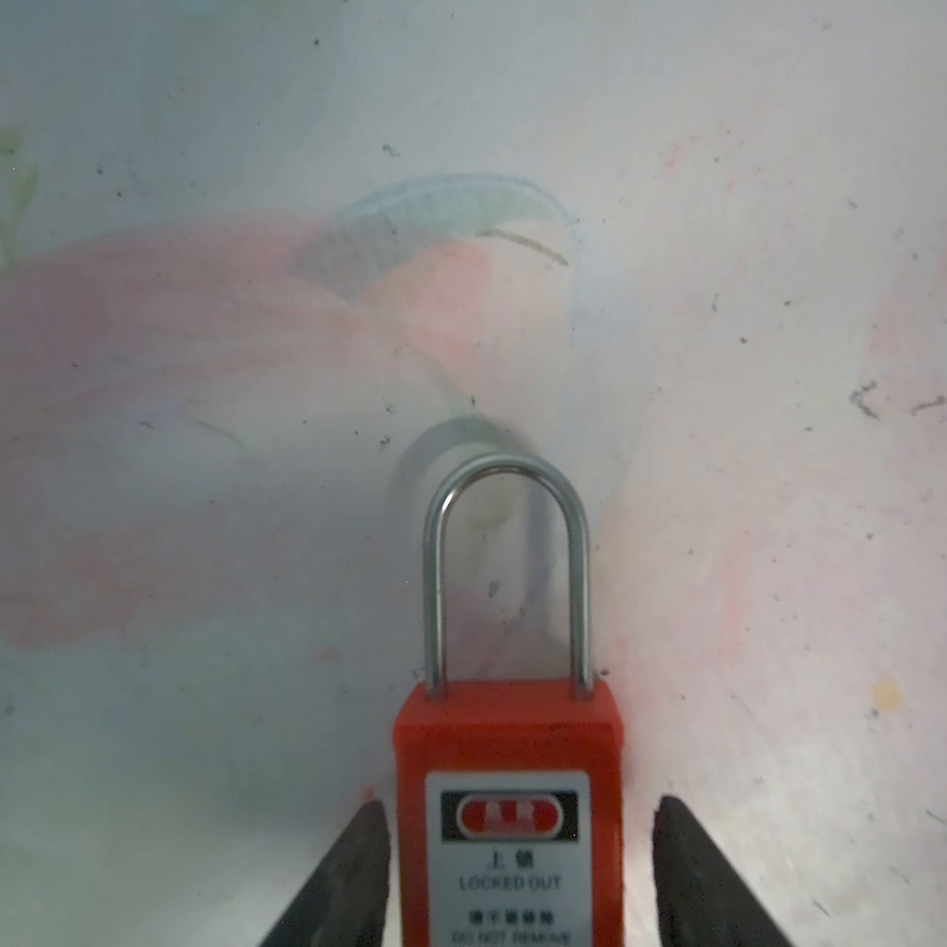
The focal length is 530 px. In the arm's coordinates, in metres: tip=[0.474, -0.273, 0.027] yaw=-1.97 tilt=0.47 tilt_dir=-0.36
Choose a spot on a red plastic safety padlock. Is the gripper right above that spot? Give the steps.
Red plastic safety padlock: at (507, 738)
Spot straight below the gripper: (512, 825)
Gap right in the picture ≈ -0.001 m
Gap up in the picture ≈ 0.017 m
Picture right, in the arm's axes = (cos(yaw), sin(yaw)) = (cos(-1.97), sin(-1.97)) = (-0.389, -0.921)
Picture up, in the arm's axes = (-sin(yaw), cos(yaw)) = (0.921, -0.389)
Move = gap right * picture right + gap up * picture up = -0.001 * (-0.389, -0.921) + 0.017 * (0.921, -0.389) = (0.016, -0.006) m
Goal = tip + move = (0.474, -0.273) + (0.016, -0.006) = (0.490, -0.279) m
Distance to move = sqrt(0.016^2 + (-0.006)^2) = 0.017 m
Lined up (within 0.02 m)? 0.017 < 0.02, so yes
